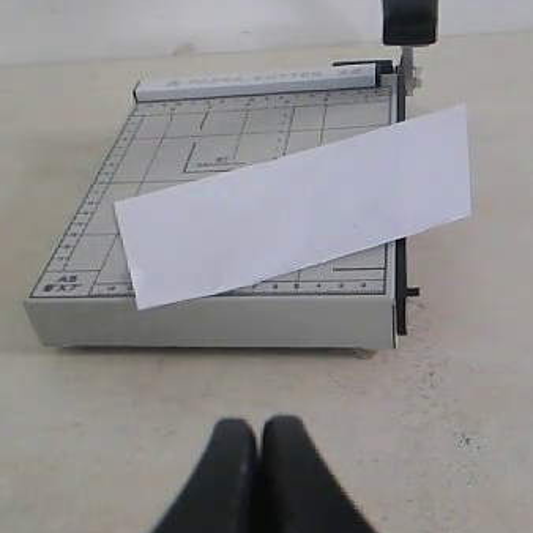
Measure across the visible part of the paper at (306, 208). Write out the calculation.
Physical size ≈ 18.1 cm
Edge pixels: (126, 259), (469, 163)
Size in the image = √((469 − 126)² + (259 − 163)²) = 356 px
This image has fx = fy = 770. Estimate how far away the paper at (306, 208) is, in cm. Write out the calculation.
Depth = focal length × physical size / size in the image = 770 × 18.1 / 356 = 39.1 cm
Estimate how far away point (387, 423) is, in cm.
33.3
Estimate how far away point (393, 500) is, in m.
0.30
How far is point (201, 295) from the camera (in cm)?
35.6
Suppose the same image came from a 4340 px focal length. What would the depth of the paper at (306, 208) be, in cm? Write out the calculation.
Depth = focal length × physical size / size in the image = 4340 × 18.1 / 356 = 220.7 cm
